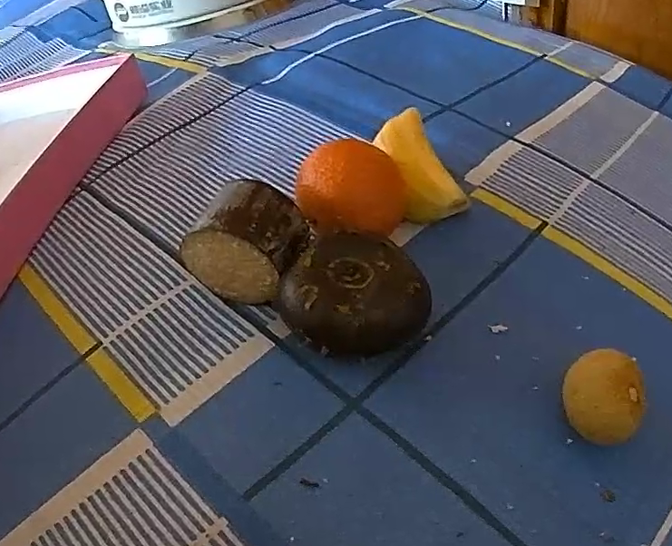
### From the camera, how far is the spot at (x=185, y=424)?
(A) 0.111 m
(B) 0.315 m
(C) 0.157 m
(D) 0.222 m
C

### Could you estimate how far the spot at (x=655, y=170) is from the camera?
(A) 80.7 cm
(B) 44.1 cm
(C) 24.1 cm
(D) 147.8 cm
C

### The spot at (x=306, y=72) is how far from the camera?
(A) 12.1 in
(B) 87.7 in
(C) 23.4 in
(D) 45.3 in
A

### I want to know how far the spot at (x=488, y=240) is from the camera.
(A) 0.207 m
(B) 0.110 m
A

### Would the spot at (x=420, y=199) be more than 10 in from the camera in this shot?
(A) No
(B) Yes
A

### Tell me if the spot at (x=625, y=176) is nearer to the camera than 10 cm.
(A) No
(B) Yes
A

